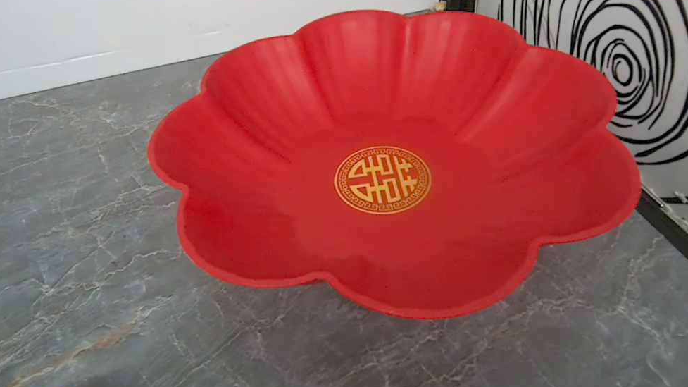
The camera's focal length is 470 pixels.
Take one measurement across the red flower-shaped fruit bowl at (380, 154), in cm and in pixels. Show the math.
True size ≈ 23.5 cm
Edges: (150, 160), (636, 169)
Size in the image = √((636 − 150)² + (169 − 160)²) = 486 px
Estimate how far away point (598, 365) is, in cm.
20.1
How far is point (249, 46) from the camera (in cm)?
34.0
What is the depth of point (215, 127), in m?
0.299
